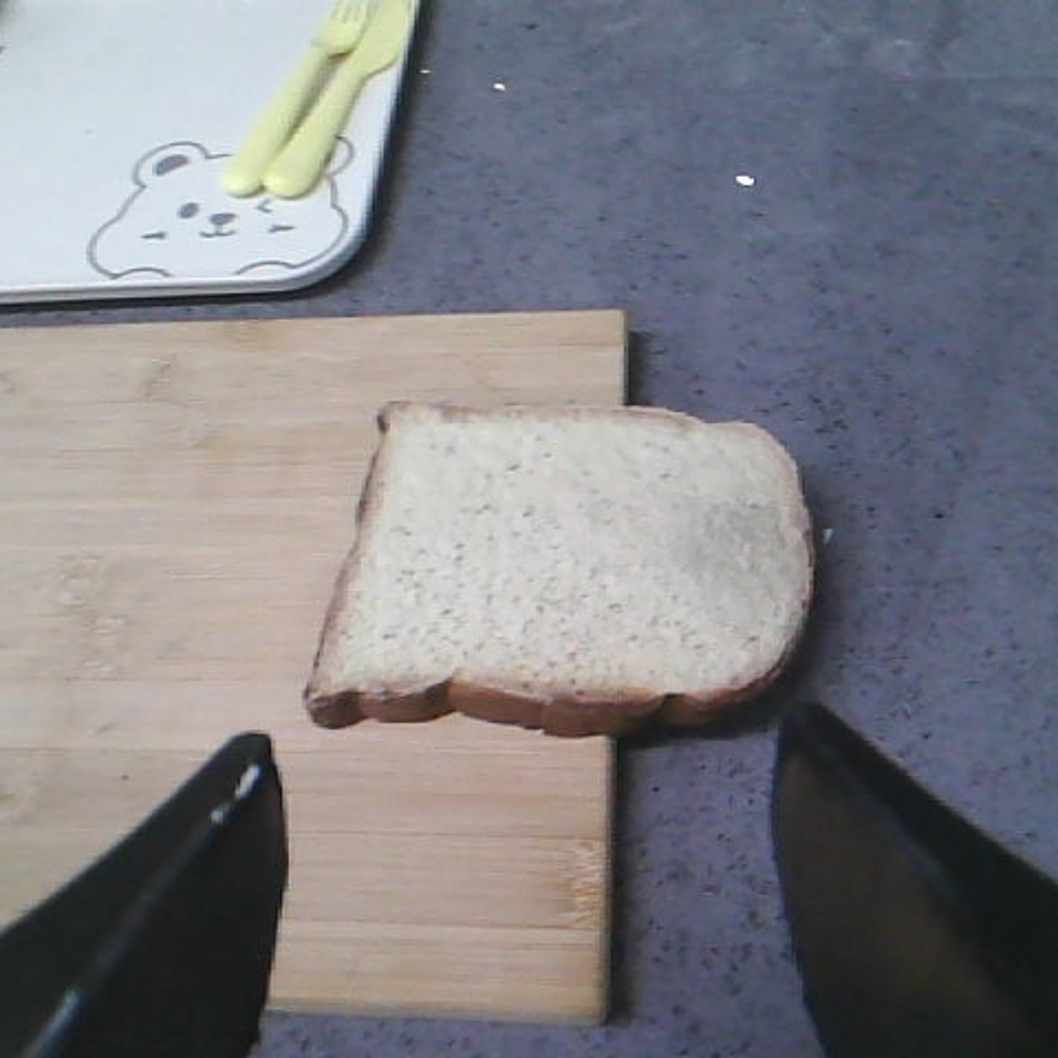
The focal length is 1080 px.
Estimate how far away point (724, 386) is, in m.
0.394
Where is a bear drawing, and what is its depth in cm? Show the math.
Location: (181, 225)
Opposite edges: (119, 211), (339, 206)
Size in the image = √((339 - 119)² + (211 - 206)²) = 220 px
Physical size ≈ 10.3 cm
Distance from the camera = focal length · physical size / size in the image = 1080 · 10.3 / 220 = 50.6 cm
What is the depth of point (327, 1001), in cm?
27.0
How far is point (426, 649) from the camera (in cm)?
30.6
